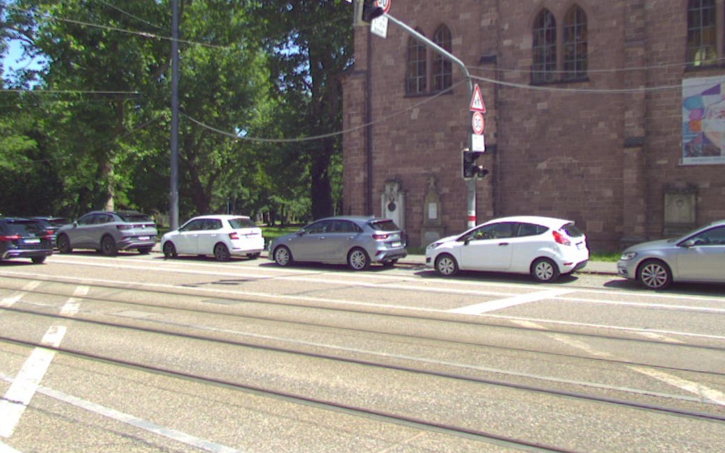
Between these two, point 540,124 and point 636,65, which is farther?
point 540,124

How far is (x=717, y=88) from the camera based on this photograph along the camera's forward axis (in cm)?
2078

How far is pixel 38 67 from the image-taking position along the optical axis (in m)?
33.2

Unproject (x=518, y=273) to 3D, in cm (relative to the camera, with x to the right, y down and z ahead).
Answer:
(361, 106, 1650)

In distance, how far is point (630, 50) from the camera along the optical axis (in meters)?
21.4

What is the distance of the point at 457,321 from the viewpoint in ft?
33.3

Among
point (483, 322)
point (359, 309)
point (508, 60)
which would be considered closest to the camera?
point (483, 322)

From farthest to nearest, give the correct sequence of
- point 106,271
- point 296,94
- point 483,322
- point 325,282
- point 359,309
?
point 296,94 → point 106,271 → point 325,282 → point 359,309 → point 483,322

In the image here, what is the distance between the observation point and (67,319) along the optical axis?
32.6ft

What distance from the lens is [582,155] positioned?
22.5 m

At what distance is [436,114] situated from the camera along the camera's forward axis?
24722 millimetres

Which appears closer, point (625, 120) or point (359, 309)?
point (359, 309)

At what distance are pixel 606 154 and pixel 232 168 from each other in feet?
159

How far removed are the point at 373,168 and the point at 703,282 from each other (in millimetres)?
13524

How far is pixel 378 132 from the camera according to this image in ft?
84.6

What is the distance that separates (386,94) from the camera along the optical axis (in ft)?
84.1

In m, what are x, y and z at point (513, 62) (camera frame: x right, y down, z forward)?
(5.03, -5.36, 23.47)

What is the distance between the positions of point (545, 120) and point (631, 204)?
387cm

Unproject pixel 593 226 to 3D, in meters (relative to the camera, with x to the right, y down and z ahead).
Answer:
(7.27, -0.01, 22.42)

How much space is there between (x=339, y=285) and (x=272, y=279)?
259 cm

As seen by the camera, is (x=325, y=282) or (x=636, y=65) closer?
(x=325, y=282)

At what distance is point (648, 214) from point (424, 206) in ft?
23.8

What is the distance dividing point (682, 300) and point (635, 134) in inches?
351
